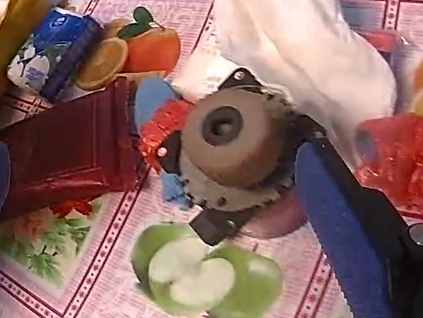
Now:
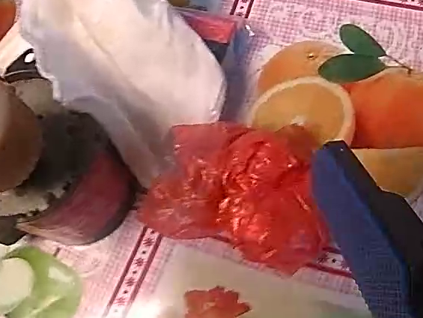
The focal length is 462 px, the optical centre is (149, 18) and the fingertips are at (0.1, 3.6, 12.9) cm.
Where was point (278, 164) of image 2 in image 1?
out of view
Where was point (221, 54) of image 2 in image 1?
[388, 61]
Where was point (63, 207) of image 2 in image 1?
[288, 197]
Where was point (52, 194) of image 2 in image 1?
[283, 185]
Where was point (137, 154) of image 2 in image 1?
[342, 146]
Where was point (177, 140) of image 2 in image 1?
[373, 131]
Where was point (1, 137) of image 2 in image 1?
[263, 137]
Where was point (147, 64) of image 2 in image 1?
[334, 74]
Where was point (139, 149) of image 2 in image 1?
[340, 143]
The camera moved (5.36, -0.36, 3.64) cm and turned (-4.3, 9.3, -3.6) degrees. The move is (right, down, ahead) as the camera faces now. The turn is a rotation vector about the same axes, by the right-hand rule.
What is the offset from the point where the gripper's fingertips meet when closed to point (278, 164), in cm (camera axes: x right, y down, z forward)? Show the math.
Same point in image 1: out of view, so can't triangulate
Depth ≈ 14.9 cm
Right of the camera ≈ 4.4 cm
Down from the camera ≈ 5.0 cm
From the fingertips = (right, down, depth) − fingertips = (4.4, 5.0, 14.9) − (0.1, 3.6, 12.9) = (4.3, 1.4, 2.0) cm
Between the fingers? no
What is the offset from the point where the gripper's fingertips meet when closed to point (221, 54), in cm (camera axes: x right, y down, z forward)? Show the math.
Same point in image 1: (388, 61)
Lens distortion: too large to triangulate
Depth ≈ 19.5 cm
Right of the camera = (x − centre x) × depth / focal length = (221 − 149) × 19.5 / 462 = 3.0 cm
Down from the camera = (y − centre y) × depth / focal length = (54 − 18) × 19.5 / 462 = 1.5 cm
From the fingertips = (right, down, depth) − fingertips = (3.0, 1.5, 19.5) − (0.1, 3.6, 12.9) = (2.9, -2.1, 6.6) cm
Between the fingers? no
